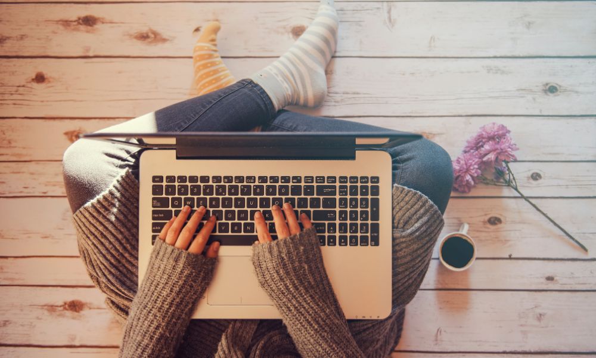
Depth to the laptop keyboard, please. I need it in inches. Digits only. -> 26.3
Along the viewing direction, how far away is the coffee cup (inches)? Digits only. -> 34.0
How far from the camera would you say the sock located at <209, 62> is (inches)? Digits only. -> 35.0
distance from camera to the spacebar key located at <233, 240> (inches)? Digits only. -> 26.4
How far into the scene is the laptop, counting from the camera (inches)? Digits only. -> 26.3
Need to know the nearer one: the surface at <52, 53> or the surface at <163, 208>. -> surface at <163, 208>
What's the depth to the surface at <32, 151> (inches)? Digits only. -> 36.3
